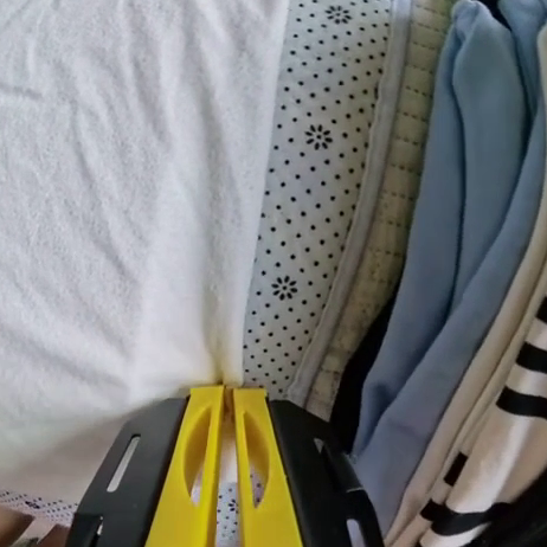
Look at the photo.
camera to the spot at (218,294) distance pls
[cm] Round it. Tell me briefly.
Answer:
Measured from the camera, the spot at (218,294) is 15 centimeters away.
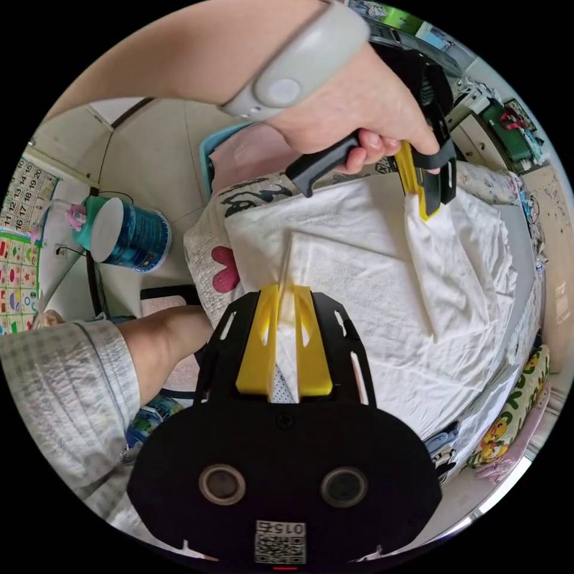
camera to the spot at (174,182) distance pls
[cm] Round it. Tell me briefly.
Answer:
Measured from the camera, the spot at (174,182) is 68 centimeters away.
